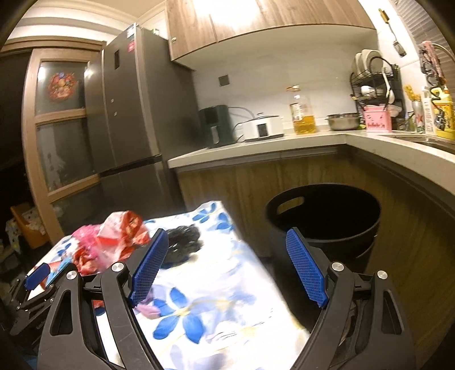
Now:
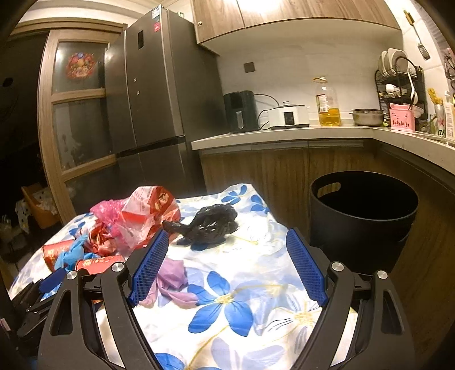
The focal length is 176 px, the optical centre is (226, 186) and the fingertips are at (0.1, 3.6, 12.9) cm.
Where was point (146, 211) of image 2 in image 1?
[119, 235]
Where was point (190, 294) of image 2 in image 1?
[154, 307]
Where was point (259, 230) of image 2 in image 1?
[221, 248]
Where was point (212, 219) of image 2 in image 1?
[172, 241]
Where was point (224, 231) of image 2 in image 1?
[186, 251]
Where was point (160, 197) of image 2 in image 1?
[131, 221]
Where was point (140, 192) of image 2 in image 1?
[113, 217]
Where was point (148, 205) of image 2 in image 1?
[120, 230]
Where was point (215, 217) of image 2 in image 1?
[175, 239]
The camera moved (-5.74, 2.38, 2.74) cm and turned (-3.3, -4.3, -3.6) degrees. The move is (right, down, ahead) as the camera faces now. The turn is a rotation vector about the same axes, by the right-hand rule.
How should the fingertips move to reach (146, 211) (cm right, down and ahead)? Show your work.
Match in image 1: (119, 235)
Lens distortion: too large to triangulate
Depth ~ 29.8 cm
Right of the camera ~ -14.6 cm
Down from the camera ~ 4.6 cm
Offset = (right, down, depth) - fingertips = (-14.6, 4.6, 29.8) - (0.1, 3.6, 12.9) = (-14.7, 1.0, 16.9) cm
Would the fingertips close on that exact spot? no
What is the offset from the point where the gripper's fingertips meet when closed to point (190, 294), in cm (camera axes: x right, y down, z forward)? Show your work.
Match in image 1: (154, 307)
Lens distortion: too large to triangulate
Depth ~ 18.5 cm
Right of the camera ~ -4.5 cm
Down from the camera ~ 13.3 cm
Offset = (right, down, depth) - fingertips = (-4.5, 13.3, 18.5) - (0.1, 3.6, 12.9) = (-4.6, 9.7, 5.6) cm
Would the fingertips close on that exact spot? no
